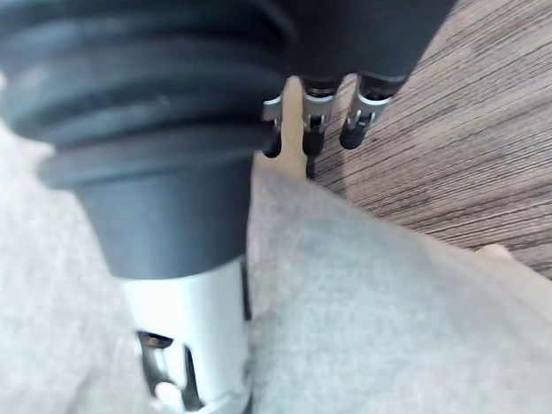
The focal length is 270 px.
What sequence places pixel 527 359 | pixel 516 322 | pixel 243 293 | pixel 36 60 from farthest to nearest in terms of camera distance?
pixel 516 322
pixel 527 359
pixel 243 293
pixel 36 60

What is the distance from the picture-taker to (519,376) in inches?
3.72

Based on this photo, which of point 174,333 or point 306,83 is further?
point 306,83

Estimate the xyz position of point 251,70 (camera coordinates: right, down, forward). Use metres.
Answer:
(-0.005, -0.026, 0.051)

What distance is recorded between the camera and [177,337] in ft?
0.201

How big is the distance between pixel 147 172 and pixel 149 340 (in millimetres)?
41

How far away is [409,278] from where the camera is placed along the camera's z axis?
0.385 ft

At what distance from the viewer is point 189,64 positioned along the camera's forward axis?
0.045 m

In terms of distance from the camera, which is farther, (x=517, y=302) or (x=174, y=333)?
(x=517, y=302)

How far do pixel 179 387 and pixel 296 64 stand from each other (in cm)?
8.8

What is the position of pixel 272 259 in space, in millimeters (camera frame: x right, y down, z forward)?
(-1, 20, 99)

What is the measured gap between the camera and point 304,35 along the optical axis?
0.062 metres

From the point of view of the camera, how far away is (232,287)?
0.065 m

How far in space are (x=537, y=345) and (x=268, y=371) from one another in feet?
0.369

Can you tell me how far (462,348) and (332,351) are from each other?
52 millimetres

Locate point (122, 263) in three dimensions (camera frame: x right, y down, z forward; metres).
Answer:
(-0.036, 0.013, 0.060)

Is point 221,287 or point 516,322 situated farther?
point 516,322

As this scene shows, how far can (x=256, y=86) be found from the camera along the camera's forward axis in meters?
0.054

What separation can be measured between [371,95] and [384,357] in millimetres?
116

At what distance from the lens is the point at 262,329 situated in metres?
0.104

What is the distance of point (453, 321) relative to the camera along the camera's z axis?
0.112 m

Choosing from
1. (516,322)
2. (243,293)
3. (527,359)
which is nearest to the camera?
(243,293)

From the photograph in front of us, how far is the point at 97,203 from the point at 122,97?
0.97 inches
